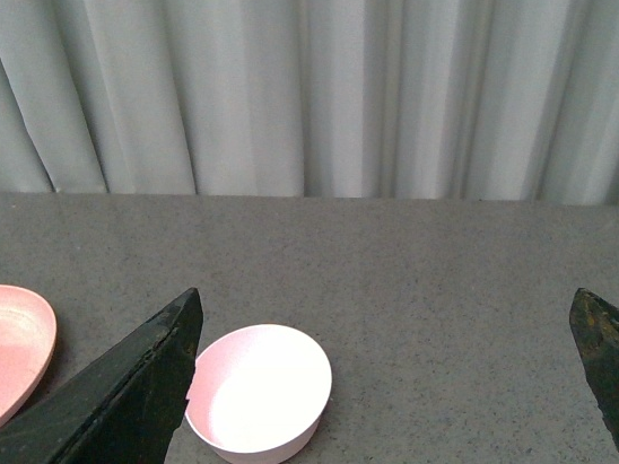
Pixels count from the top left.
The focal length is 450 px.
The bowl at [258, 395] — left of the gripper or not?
yes
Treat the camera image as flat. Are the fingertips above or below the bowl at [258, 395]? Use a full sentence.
The fingertips appear above the bowl at [258, 395] in the camera image.
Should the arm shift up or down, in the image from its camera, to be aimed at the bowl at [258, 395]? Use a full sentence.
In the camera picture, the jaws need to travel toward the bowl at [258, 395] by going down.
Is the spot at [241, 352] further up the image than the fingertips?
No.
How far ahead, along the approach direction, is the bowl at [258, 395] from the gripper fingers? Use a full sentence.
Only counting the approach direction, the bowl at [258, 395] is forward of the fingertip plane by 18.8 cm.
